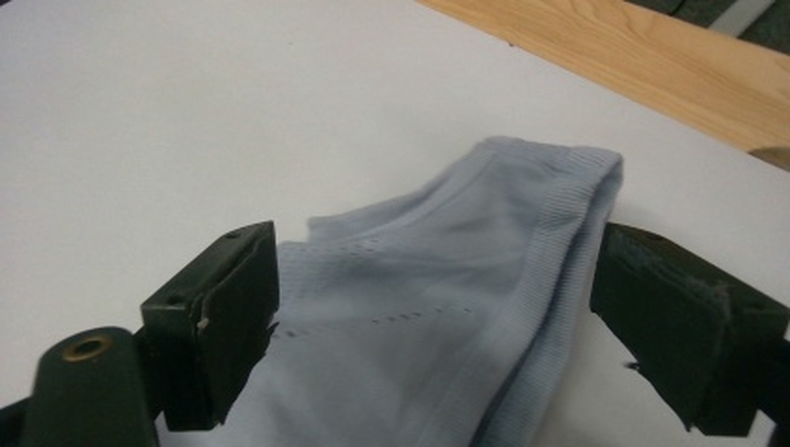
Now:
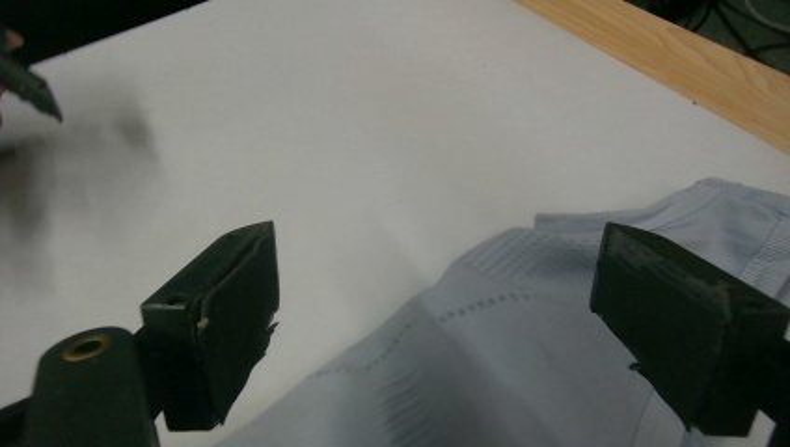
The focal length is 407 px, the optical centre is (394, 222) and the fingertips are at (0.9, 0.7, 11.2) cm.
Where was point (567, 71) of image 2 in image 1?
[380, 32]
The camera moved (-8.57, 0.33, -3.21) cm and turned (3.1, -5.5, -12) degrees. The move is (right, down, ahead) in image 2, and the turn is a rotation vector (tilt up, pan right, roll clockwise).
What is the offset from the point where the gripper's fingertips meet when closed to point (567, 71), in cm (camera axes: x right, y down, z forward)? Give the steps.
Same point in image 1: (380, 32)
Lens distortion: small
With the camera's turn undone = (380, 32) rotated by (-3.1, 5.5, 12) degrees = (456, 62)
Disparity in x = 456 - 567 = -111 px
Pixels from centre = 456 - 394 = 62 px
Depth = (focal length · move right - pixels from centre · move ahead) / disparity = (407 · (-8.57) - 62 · (-3.21)) / (-111) = (-3487.99 - (-199.02)) / (-111) = -3288.97 / (-111) = 29.6 cm
Right of the camera ≈ 12.7 cm
Down from the camera ≈ -11.1 cm
From the fingertips = (right, down, depth) - fingertips = (12.7, -11.1, 29.6) - (0.9, 0.7, 11.2) = (11.8, -11.8, 18.4) cm
Is that point where the fingertips would close? no
